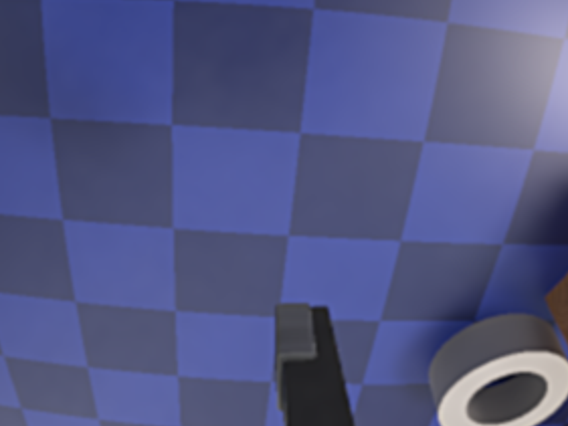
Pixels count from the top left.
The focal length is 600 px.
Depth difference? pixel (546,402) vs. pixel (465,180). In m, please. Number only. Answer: 0.04
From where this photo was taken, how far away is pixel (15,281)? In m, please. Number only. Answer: 0.19
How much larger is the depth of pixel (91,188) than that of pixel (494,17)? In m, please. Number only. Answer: 0.03
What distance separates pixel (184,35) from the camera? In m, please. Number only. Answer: 0.14
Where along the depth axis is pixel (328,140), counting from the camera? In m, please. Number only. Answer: 0.16
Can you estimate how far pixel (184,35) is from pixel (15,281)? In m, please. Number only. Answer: 0.11
